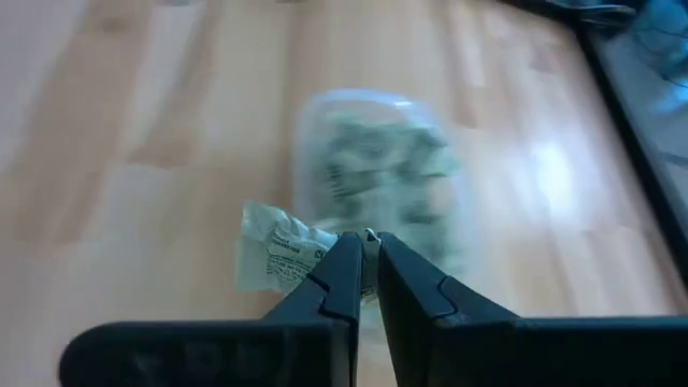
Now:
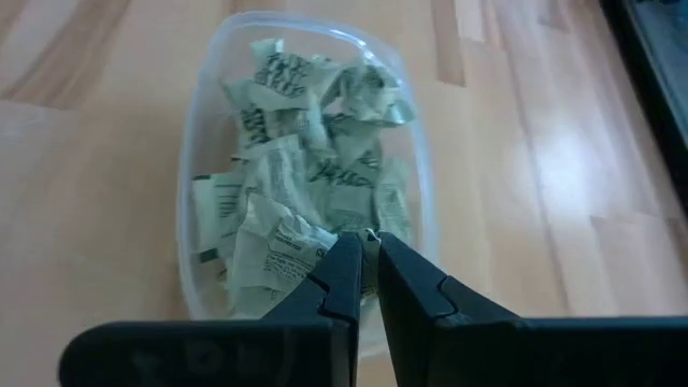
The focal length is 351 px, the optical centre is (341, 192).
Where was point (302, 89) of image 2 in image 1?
[375, 149]
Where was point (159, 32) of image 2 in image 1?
[238, 95]
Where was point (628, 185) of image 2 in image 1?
[611, 203]
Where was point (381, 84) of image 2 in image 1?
[428, 140]
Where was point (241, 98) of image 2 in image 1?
[325, 154]
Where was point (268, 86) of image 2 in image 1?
[349, 147]
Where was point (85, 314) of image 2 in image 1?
hidden
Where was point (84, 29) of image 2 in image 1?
[182, 97]
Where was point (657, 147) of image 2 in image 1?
[632, 170]
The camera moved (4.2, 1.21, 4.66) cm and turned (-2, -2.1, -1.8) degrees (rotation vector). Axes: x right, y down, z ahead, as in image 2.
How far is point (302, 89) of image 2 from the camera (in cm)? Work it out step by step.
Match in image 1: (375, 149)
Lens distortion: small
With the camera's turn undone = (375, 149) rotated by (2, 2.1, 1.8) degrees = (390, 138)
Parallax in x = 390 - 302 = 88 px
Pixels from centre = 390 - 341 = 49 px
Depth = (focal length × move right - pixels from centre × move ahead) / parallax = (351 × 4.2 - 49 × 4.66) / 88 = (1474.2 - 228.34) / 88 = 1245.86 / 88 = 14.2 cm
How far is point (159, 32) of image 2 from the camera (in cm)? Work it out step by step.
Match in image 1: (238, 95)
Lens distortion: small
With the camera's turn undone = (238, 95) rotated by (2, 2.1, 1.8) degrees = (254, 80)
Parallax in x = 254 - 159 = 95 px
Pixels from centre = 254 - 341 = -87 px
Depth = (focal length × move right - pixels from centre × move ahead) / parallax = (351 × 4.2 - (-87) × 4.66) / 95 = (1474.2 - (-405.42)) / 95 = 1879.62 / 95 = 19.8 cm
